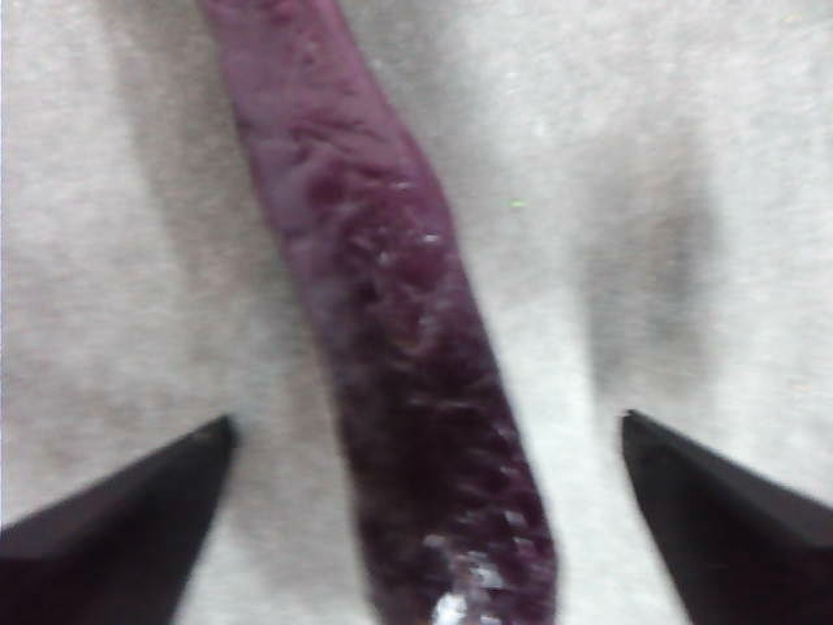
tool tip to the eggplant near (x=392, y=353), distance please -> 0.031 metres
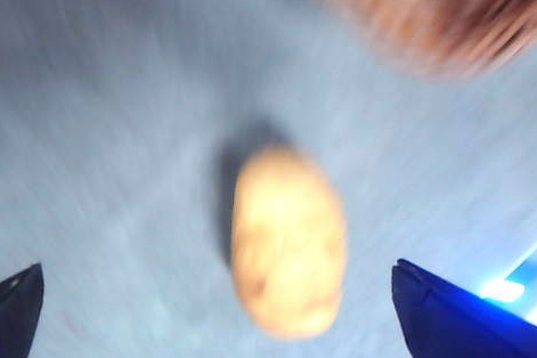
tool tip to the potato near (x=287, y=243), distance please -> 0.109 metres
